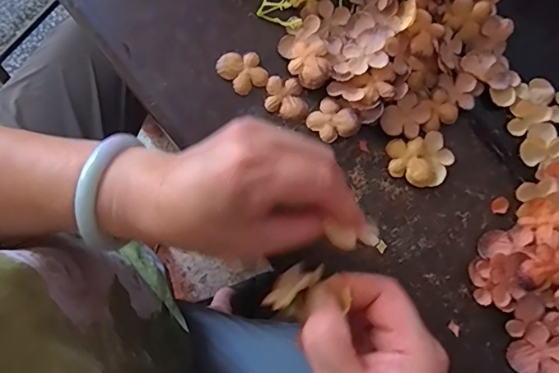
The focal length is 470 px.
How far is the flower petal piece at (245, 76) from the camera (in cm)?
35.3
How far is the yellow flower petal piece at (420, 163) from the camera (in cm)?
34.2
